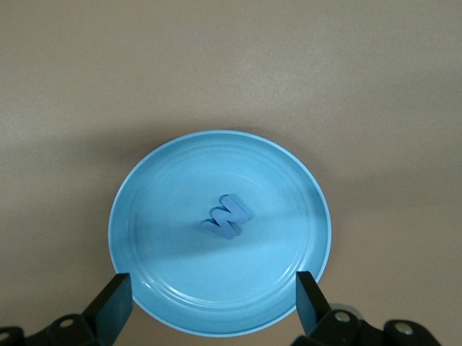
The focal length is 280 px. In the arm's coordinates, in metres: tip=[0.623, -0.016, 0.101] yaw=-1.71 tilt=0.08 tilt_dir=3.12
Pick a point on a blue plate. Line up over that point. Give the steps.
Blue plate: pixel (211, 277)
Where the gripper would land: (218, 218)
Offset right in the image ≈ -0.009 m
Offset up in the image ≈ -0.063 m
Image right, in the arm's axes = (cos(yaw), sin(yaw)) = (cos(-1.71), sin(-1.71)) = (-0.139, -0.990)
Image up, in the arm's axes = (-sin(yaw), cos(yaw)) = (0.990, -0.139)
Move = offset right · image right + offset up · image up = -0.009 · (-0.139, -0.990) + (-0.063) · (0.990, -0.139) = (-0.061, 0.018) m
New position = tip + move = (0.623, -0.016) + (-0.061, 0.018) = (0.562, 0.002) m
Length of the move = √((-0.061)² + 0.018²) = 0.064 m
Lined up already (within 0.02 m)? 0.064 ≥ 0.02, so no
